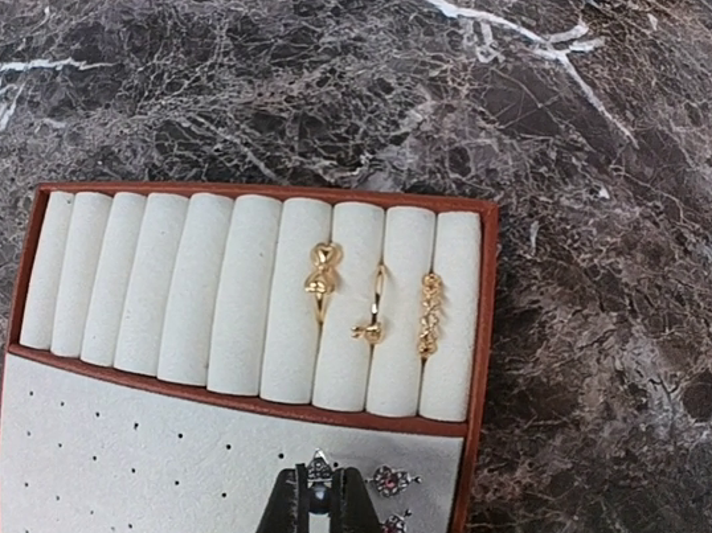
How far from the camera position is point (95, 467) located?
11.2cm

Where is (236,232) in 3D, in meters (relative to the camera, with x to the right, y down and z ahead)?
(-0.034, -0.010, 0.124)

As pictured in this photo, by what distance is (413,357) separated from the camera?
0.11m

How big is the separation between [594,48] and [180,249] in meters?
0.17

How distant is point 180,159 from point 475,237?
0.11 meters

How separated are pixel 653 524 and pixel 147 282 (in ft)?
0.60

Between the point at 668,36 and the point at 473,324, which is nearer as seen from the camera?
the point at 473,324

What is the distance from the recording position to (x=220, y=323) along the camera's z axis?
11.9cm

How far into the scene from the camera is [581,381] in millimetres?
128

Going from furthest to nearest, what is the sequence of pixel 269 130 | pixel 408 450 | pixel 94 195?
pixel 269 130 > pixel 94 195 > pixel 408 450

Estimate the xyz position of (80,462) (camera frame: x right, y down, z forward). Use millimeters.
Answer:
(-83, 61, 112)

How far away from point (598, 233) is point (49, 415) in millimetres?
189

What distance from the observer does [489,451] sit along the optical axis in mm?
127

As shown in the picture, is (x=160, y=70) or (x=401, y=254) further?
(x=160, y=70)

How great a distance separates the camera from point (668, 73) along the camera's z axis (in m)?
0.15

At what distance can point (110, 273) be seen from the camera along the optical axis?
0.13 metres

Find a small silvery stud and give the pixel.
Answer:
[320,466]

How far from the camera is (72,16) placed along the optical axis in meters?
0.18
